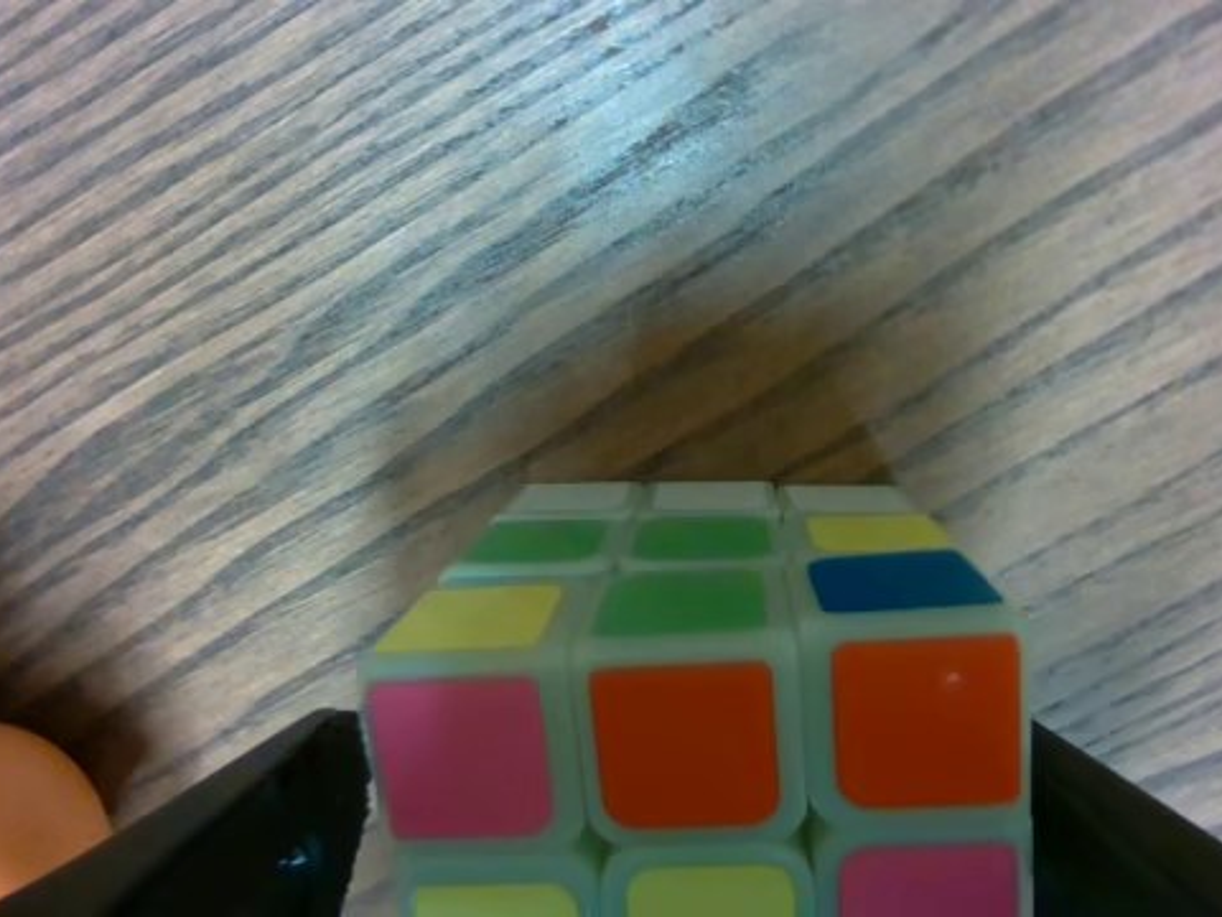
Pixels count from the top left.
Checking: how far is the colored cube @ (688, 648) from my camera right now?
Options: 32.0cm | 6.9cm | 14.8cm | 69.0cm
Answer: 6.9cm
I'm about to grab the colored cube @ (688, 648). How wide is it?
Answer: 1.8cm
